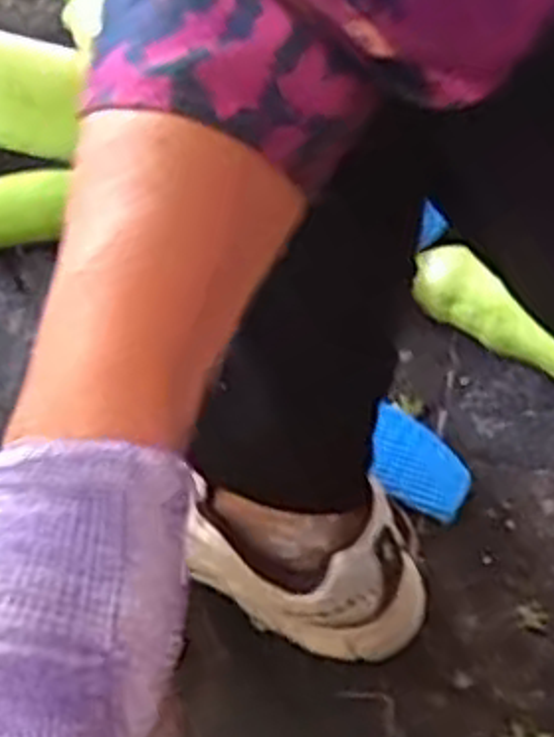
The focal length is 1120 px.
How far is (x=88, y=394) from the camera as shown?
0.893 feet

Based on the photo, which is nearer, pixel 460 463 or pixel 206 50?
pixel 206 50

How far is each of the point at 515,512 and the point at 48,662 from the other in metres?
0.511

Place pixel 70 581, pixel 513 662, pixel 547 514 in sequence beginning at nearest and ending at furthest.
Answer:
pixel 70 581 → pixel 513 662 → pixel 547 514

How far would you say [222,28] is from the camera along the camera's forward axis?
1.035ft

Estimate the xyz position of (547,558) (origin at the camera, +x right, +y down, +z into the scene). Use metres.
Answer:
(0.162, 0.115, 0.690)

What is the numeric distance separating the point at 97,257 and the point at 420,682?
424 millimetres

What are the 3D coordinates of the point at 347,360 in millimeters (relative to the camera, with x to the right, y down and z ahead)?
(34, -4, 560)

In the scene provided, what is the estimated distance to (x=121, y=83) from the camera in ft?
1.040

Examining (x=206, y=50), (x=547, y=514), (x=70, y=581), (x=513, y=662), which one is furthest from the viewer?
(x=547, y=514)

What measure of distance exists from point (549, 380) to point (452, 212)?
25.1 centimetres

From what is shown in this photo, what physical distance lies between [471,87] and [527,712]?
39.4cm

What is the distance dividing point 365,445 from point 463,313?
0.215 meters

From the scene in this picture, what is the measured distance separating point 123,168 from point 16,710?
14.4 centimetres

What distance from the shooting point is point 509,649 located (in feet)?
2.130

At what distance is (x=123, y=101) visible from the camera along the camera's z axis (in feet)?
1.035

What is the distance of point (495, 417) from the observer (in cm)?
74.2

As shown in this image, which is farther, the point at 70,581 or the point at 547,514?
the point at 547,514

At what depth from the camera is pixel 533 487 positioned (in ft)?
2.354

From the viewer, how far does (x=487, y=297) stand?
752 millimetres

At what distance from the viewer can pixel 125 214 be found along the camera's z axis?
0.292 m

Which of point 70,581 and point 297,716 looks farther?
point 297,716

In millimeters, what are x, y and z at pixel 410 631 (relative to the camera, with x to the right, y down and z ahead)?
(75, 149, 640)
